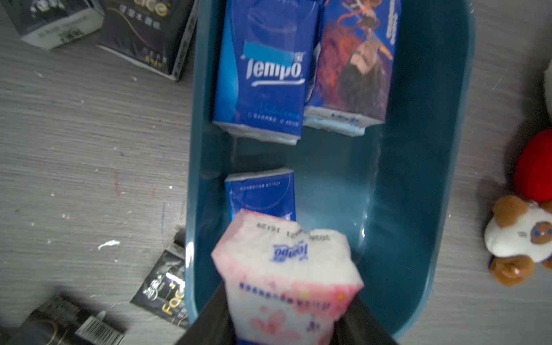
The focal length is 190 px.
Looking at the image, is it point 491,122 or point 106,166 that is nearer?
point 106,166

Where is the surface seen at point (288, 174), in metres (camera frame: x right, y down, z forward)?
(0.006, 0.005, 0.137)

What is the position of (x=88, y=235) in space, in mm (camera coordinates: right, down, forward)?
(-154, 52, 154)

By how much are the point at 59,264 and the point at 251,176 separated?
0.557 feet

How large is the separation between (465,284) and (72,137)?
421 mm

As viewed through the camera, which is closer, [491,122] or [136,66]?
[136,66]

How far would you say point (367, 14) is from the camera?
0.11 m

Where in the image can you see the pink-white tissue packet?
[286,268]

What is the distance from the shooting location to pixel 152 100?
0.15 meters

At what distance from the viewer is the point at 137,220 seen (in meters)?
0.16

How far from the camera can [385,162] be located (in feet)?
0.55

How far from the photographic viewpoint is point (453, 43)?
4.72 inches

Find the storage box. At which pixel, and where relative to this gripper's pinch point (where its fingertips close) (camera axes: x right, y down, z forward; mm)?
(418, 179), offset (99, -42, 43)

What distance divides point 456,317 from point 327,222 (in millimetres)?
219

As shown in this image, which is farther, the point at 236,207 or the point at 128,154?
the point at 128,154

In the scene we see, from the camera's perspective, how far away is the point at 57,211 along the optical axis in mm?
149

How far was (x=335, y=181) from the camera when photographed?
0.602 feet

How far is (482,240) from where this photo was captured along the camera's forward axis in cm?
23.0

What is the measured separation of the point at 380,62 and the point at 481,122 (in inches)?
7.33
